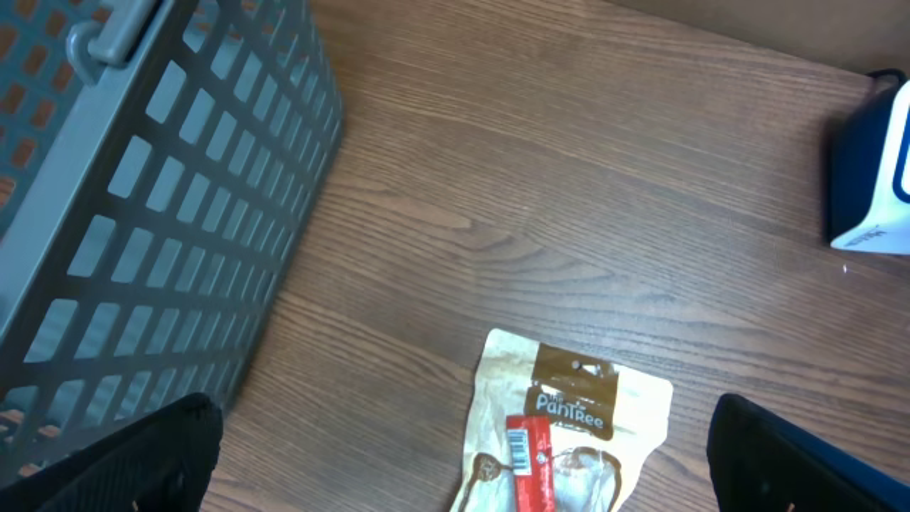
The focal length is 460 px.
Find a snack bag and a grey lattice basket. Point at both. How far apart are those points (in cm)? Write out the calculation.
Snack bag: pixel (570, 457), depth: about 34.9 cm
Grey lattice basket: pixel (181, 157), depth: about 21.5 cm
Gap across the image: about 29.4 cm
Depth gap = 34.9 - 21.5 = 13.4 cm
Distance = sqrt(gap across the image^2 + depth gap^2) = sqrt(29.4^2 + 13.4^2) = 32.3 cm
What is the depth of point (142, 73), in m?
0.161
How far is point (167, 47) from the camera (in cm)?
16.9
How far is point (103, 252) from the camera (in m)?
0.189
